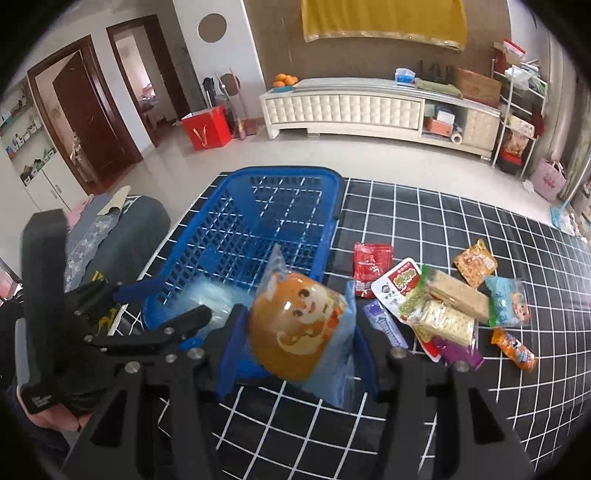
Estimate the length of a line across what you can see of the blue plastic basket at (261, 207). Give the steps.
Actual span ≈ 17.2 cm
Opposite edges: (222, 182), (253, 289)
Span in pixels = √((253 − 222)² + (289 − 182)²) = 111 px
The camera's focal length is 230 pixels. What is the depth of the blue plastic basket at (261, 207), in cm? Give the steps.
Depth = focal length × actual span ÷ span in pixels = 230 × 17.2 ÷ 111 = 35.6 cm
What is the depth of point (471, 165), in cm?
112.4
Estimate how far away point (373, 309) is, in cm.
27.2
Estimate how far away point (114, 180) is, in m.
2.128
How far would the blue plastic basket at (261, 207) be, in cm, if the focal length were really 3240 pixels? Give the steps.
Depth = focal length × actual span ÷ span in pixels = 3240 × 17.2 ÷ 111 = 502.1 cm
